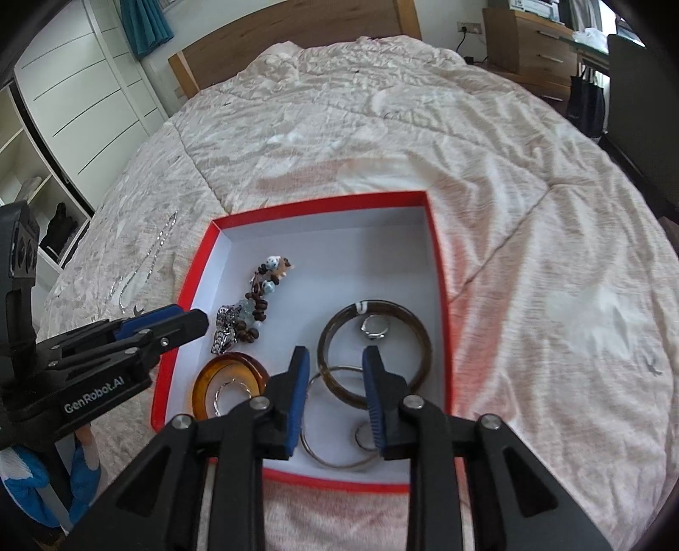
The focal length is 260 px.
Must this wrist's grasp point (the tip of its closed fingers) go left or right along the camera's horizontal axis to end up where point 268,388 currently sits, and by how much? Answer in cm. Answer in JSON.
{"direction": "left", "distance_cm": 2.6}

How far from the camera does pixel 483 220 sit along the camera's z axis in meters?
0.198

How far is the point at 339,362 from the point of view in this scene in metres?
0.175

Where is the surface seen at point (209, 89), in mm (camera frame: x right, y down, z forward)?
(-719, -1111, 1031)

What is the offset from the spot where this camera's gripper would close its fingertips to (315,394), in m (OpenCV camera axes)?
(-0.015, 0.038, 0.037)

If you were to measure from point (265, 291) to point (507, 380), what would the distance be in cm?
19.5

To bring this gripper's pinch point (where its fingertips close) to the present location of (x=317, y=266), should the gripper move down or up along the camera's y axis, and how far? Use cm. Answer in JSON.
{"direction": "up", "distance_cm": 5.2}

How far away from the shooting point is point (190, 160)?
0.487m

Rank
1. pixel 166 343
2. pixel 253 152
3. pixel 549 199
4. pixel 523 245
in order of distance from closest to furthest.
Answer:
pixel 166 343 < pixel 523 245 < pixel 549 199 < pixel 253 152

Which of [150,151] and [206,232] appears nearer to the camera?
[206,232]

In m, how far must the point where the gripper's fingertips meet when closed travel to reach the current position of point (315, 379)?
0.053

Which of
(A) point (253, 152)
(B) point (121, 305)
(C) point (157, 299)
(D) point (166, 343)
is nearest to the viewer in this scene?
(D) point (166, 343)

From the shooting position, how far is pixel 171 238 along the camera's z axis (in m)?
0.311

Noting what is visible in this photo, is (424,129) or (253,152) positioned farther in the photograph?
(253,152)

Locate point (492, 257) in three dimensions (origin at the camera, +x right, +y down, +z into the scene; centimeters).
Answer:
(12.6, -2.3, 18.2)

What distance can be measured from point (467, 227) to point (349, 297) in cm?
12.0

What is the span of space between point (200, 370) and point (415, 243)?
21.1 cm

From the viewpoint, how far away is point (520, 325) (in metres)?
0.143

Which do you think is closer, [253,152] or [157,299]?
[157,299]

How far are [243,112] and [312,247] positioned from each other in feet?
2.223

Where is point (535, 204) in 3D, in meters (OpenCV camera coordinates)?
(0.199, -0.081, 0.194)

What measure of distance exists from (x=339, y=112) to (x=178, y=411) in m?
0.525

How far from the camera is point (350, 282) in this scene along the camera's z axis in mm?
206

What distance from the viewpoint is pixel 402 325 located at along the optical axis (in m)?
0.177

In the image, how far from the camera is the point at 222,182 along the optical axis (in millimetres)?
354

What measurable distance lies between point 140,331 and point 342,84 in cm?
74.5

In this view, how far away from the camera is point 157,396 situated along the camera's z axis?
0.511 feet
